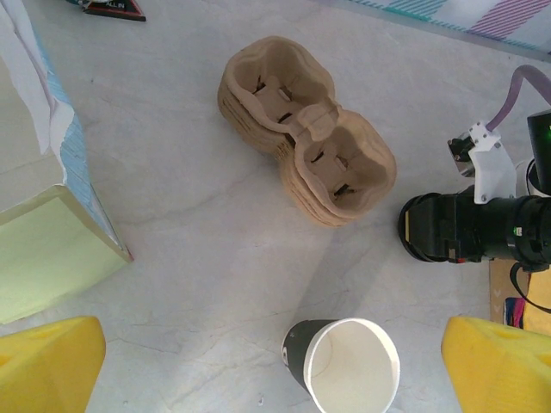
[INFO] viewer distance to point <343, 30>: 51 cm
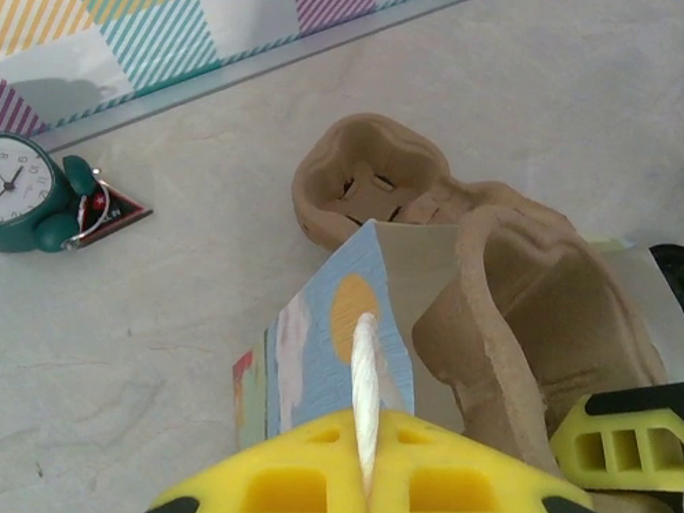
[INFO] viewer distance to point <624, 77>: 52 cm
